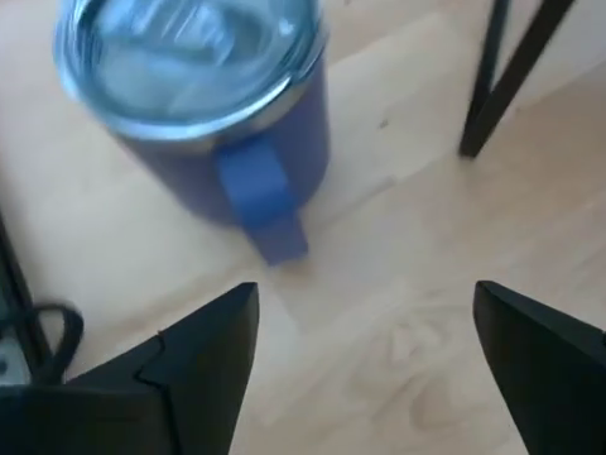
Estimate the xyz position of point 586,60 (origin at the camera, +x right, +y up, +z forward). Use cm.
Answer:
(19.0, 11.2, 26.0)

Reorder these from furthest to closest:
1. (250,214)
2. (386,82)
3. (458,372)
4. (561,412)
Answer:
(386,82) > (458,372) > (250,214) > (561,412)

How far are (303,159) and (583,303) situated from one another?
0.564 feet

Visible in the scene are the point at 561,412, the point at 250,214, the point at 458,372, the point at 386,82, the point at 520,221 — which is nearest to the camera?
the point at 561,412

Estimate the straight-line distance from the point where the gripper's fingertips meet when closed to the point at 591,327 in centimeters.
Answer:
5.1

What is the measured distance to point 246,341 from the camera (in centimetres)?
9.5

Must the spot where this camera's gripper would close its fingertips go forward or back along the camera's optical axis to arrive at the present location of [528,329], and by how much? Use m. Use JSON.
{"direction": "back", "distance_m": 0.030}

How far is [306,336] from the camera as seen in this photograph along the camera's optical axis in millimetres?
218

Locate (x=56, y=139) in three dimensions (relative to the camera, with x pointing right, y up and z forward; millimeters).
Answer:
(-155, 55, 267)

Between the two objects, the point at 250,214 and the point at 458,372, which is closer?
the point at 250,214

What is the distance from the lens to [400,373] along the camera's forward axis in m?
0.209

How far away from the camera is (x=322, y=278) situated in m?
0.228

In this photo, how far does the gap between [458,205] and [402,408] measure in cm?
11.8

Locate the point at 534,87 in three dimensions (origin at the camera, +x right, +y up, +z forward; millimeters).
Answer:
(152, 91, 256)

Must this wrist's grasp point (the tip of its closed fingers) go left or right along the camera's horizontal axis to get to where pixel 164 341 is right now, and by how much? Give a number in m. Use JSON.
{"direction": "left", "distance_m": 0.042}

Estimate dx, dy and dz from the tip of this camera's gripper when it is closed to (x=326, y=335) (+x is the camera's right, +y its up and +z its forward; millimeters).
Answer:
(-5, -38, 110)

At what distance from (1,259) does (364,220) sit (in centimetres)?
20.3

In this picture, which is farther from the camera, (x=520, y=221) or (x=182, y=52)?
(x=520, y=221)

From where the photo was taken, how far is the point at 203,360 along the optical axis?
2.82 inches

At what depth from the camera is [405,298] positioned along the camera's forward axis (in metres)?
0.221

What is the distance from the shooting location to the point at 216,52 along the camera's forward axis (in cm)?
15.5

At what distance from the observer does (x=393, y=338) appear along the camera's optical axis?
21.5cm

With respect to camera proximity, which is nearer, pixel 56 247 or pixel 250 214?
pixel 250 214

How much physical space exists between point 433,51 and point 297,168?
0.483 feet

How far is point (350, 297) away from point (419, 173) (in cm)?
8.7

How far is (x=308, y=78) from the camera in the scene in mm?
149

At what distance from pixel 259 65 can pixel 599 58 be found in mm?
247
